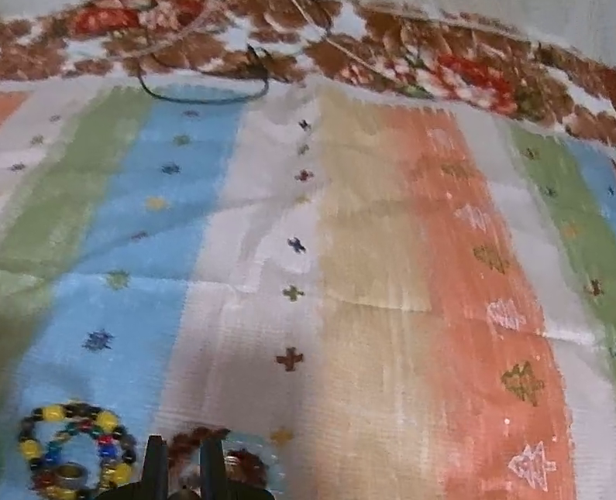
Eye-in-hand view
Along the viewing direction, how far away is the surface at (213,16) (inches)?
Approximately 32.6 in.
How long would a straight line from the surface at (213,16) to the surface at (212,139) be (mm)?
Approximately 431 mm.
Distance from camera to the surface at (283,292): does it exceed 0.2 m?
Yes.
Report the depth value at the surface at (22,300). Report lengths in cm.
Approximately 34.2 cm.
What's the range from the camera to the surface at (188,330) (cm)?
Approximately 33.9 cm.
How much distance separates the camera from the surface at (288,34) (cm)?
Approximately 78.9 cm.
